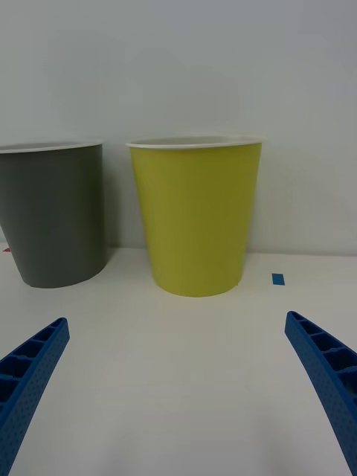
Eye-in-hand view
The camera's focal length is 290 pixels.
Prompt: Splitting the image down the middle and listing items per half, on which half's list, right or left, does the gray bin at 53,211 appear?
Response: left

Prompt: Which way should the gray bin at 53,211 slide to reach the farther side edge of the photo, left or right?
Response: right

